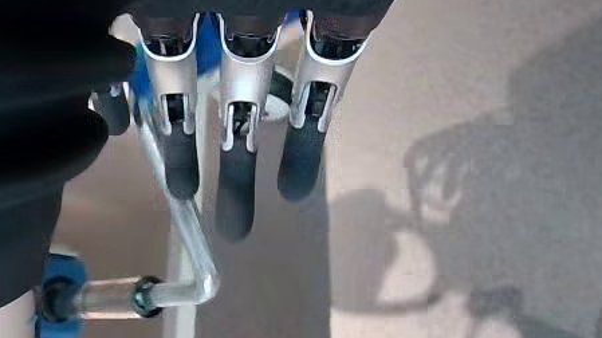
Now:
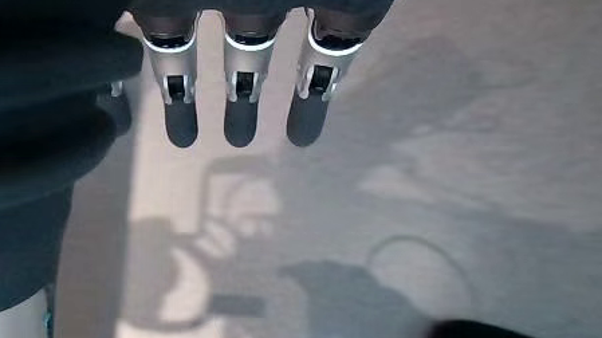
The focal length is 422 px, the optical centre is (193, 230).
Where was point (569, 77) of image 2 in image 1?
out of view
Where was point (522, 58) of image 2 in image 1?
out of view
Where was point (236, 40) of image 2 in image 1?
on the gripper
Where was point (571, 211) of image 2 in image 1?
out of view
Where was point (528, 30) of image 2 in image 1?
out of view
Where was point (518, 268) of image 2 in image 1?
out of view
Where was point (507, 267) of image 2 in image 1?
out of view
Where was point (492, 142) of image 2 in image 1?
out of view
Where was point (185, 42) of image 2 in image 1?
on the gripper
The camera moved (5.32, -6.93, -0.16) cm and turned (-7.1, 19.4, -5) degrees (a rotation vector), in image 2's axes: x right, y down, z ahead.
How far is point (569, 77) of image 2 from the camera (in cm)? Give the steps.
In image 1: out of view, so can't triangulate
Estimated depth ~ 41.9 cm
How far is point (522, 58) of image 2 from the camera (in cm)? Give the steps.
In image 1: out of view, so can't triangulate
Estimated depth ~ 43.5 cm
